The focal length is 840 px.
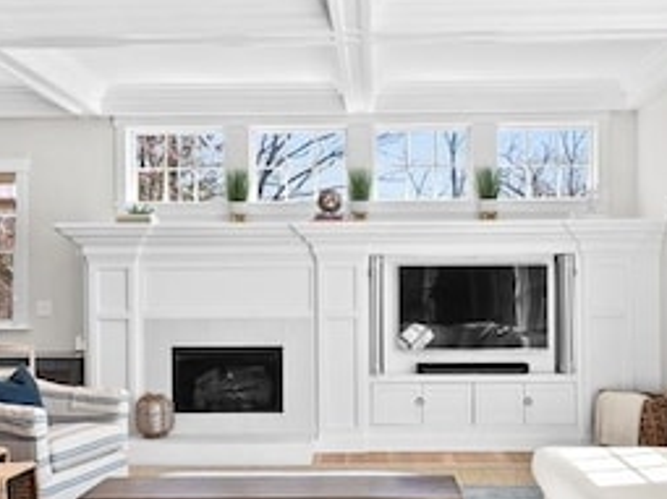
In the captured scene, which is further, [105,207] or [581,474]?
[105,207]

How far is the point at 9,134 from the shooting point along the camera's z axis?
6340 mm

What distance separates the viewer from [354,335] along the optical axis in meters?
5.86

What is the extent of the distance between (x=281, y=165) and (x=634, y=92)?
2564 millimetres

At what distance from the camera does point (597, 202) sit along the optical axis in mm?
6103

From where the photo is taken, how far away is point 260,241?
5.91m

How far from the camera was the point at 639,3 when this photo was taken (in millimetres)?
4177

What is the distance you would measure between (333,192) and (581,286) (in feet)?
6.12

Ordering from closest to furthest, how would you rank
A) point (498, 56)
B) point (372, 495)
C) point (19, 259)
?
point (372, 495)
point (498, 56)
point (19, 259)

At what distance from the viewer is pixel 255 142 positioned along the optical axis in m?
6.30

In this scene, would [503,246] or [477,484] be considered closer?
[477,484]

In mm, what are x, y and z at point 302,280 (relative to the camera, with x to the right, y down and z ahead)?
(-211, 228, 5925)

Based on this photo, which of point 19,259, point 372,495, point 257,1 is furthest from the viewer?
point 19,259

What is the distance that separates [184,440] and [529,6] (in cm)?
364

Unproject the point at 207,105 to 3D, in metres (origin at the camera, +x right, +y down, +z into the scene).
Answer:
(-0.88, -1.02, 6.09)

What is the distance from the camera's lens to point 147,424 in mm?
5799

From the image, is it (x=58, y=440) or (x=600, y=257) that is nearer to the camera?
(x=58, y=440)

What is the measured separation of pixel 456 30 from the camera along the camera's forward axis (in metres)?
4.25

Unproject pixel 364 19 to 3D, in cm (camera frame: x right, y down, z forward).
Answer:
(16, -110, 411)

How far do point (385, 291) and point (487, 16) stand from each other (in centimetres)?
243

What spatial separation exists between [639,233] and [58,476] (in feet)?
13.1

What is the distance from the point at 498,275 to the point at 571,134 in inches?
47.1

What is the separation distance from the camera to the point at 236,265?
594 centimetres
